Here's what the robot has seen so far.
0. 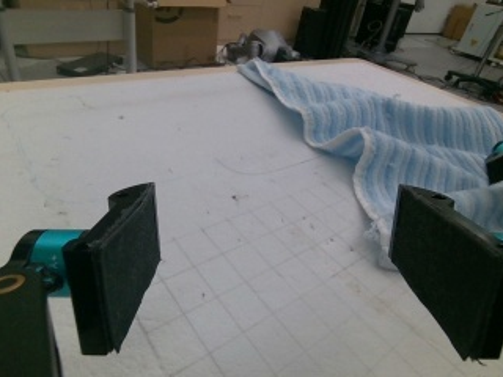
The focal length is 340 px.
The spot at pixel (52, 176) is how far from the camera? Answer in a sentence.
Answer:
I'd say 24.0cm.
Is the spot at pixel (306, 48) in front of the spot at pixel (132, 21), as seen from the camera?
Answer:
No.
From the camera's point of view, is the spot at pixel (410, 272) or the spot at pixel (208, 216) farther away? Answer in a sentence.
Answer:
The spot at pixel (208, 216) is further.
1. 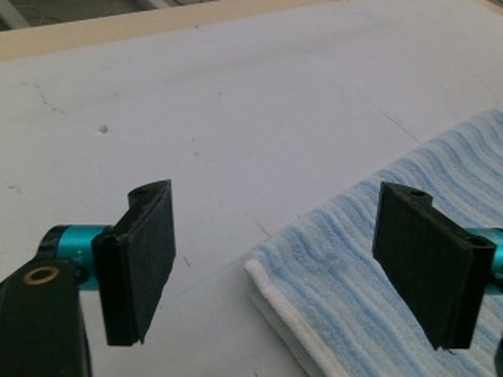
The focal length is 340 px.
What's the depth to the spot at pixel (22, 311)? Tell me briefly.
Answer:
About 5.3cm.
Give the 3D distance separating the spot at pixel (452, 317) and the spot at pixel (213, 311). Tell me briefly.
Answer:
roughly 9.8cm
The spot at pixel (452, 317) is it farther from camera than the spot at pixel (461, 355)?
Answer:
No.
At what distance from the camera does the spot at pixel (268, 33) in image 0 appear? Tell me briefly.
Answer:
Close to 253.8cm.
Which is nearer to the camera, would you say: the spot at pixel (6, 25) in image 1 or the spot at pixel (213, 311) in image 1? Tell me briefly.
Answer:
Going with the spot at pixel (213, 311) in image 1.
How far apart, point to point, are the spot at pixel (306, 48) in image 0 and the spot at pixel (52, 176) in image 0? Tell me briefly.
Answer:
About 294.2cm.
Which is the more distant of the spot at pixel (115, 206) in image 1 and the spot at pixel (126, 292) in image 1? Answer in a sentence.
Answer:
It's the spot at pixel (115, 206) in image 1.
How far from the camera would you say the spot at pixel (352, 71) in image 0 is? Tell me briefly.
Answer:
60.4cm.
